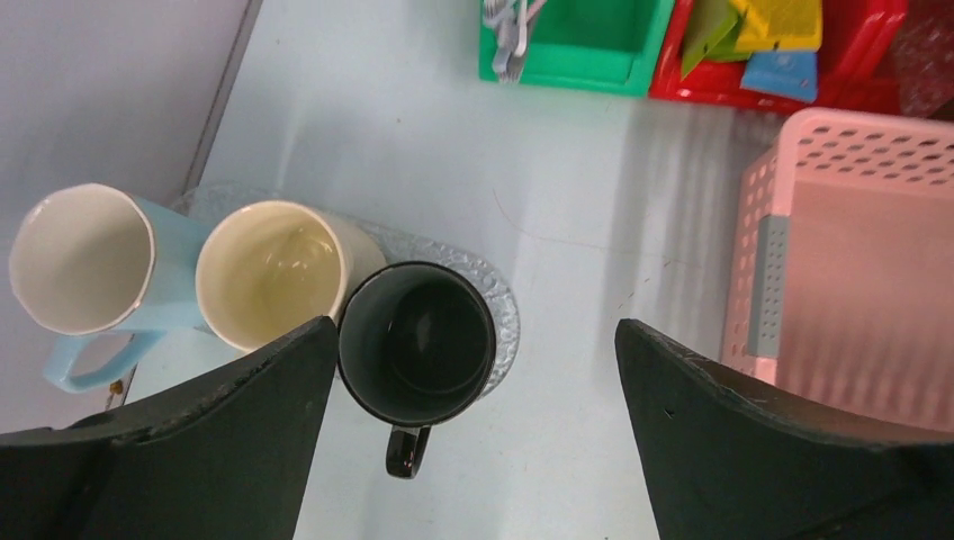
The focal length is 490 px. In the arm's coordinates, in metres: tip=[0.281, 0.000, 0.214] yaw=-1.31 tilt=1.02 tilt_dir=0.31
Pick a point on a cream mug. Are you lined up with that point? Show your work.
Cream mug: pixel (275, 273)
Spot straight below the gripper: (499, 339)
Error right in the image ≈ -0.166 m
Error up in the image ≈ 0.048 m
Image right, in the arm's axes = (cos(yaw), sin(yaw)) = (cos(-1.31), sin(-1.31)) = (0.258, -0.966)
Image up, in the arm's axes = (-sin(yaw), cos(yaw)) = (0.966, 0.258)
Move = error right · image right + error up · image up = -0.166 · (0.258, -0.966) + 0.048 · (0.966, 0.258) = (0.004, 0.173) m
New position = tip + move = (0.281, 0.000) + (0.004, 0.173) = (0.285, 0.173) m
Length of the move = √(0.004² + 0.173²) = 0.173 m
Lined up (within 0.02 m)? 0.173 ≥ 0.02, so no
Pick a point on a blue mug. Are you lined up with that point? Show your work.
Blue mug: pixel (84, 259)
Spot straight below the gripper: (499, 339)
Error right in the image ≈ -0.240 m
Error up in the image ≈ 0.046 m
Image right, in the arm's axes = (cos(yaw), sin(yaw)) = (cos(-1.31), sin(-1.31)) = (0.258, -0.966)
Image up, in the arm's axes = (-sin(yaw), cos(yaw)) = (0.966, 0.258)
Move = error right · image right + error up · image up = -0.240 · (0.258, -0.966) + 0.046 · (0.966, 0.258) = (-0.017, 0.244) m
New position = tip + move = (0.281, 0.000) + (-0.017, 0.244) = (0.264, 0.244) m
Length of the move = √((-0.017)² + 0.244²) = 0.245 m
Lined up (within 0.02 m)? 0.245 ≥ 0.02, so no
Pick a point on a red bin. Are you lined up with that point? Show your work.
Red bin: pixel (878, 46)
Spot straight below the gripper: (499, 339)
Error right in the image ≈ 0.236 m
Error up in the image ≈ 0.176 m
Image right, in the arm's axes = (cos(yaw), sin(yaw)) = (cos(-1.31), sin(-1.31)) = (0.258, -0.966)
Image up, in the arm's axes = (-sin(yaw), cos(yaw)) = (0.966, 0.258)
Move = error right · image right + error up · image up = 0.236 · (0.258, -0.966) + 0.176 · (0.966, 0.258) = (0.231, -0.183) m
New position = tip + move = (0.281, 0.000) + (0.231, -0.183) = (0.512, -0.183) m
Length of the move = √(0.231² + (-0.183)²) = 0.295 m
Lined up (within 0.02 m)? 0.295 ≥ 0.02, so no
